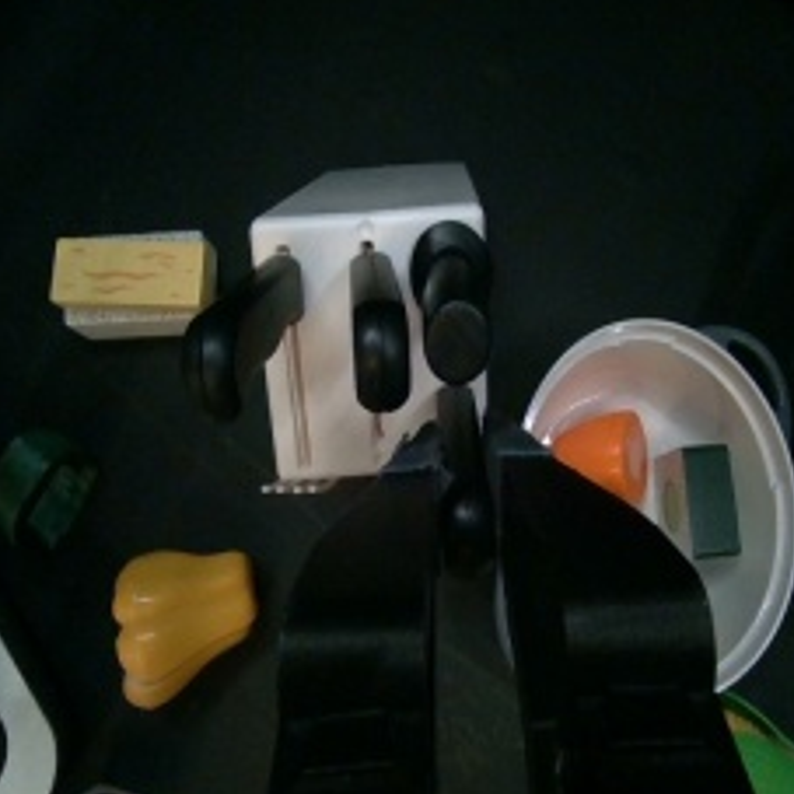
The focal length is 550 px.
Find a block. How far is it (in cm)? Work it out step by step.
Pixel: (697, 494)
Edge pixels: (657, 506), (734, 498)
Apparent span = sqrt((734 - 657)**2 + (506 - 498)**2) = 77 px
Physical span ~ 3.5 cm
Distance = focal length * physical span / apparent span = 550 * 3.5 / 77 = 25.0 cm
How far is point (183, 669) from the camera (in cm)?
24.9
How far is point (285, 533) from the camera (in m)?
0.288
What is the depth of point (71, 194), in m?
0.332
